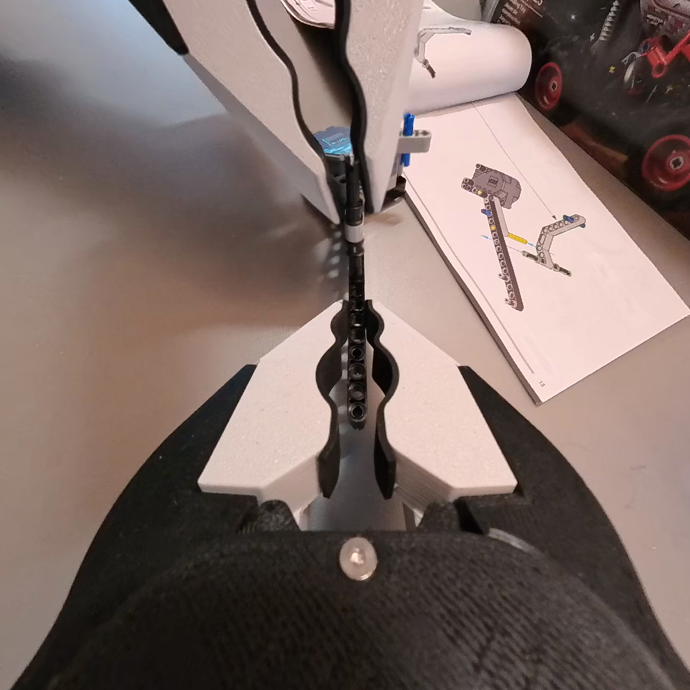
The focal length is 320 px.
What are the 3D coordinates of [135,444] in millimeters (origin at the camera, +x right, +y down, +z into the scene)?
(-86, 40, 140)

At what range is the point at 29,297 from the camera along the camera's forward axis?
0.506 feet

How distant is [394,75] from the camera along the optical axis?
8.8cm

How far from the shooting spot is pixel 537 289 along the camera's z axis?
0.18m

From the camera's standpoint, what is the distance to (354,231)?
0.12 m

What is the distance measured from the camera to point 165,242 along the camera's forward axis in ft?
0.56

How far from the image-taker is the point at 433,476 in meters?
0.07

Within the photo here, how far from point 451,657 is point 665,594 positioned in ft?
0.58

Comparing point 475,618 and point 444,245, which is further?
point 444,245

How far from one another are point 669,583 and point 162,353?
0.25m

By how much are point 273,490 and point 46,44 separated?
309mm

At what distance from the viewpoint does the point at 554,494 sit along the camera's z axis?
2.44 inches

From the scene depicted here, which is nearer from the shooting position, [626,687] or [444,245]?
[626,687]

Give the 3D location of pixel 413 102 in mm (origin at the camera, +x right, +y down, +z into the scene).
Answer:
(45, -158, 201)

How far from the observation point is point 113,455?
0.14 metres

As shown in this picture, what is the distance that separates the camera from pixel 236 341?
0.16m

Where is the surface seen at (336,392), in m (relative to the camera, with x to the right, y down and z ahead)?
(-0.003, 0.021, 0.155)

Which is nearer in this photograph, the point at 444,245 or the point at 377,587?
the point at 377,587

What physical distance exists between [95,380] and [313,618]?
0.480ft

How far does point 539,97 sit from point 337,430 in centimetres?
29.7

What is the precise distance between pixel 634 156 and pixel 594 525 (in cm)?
26.8
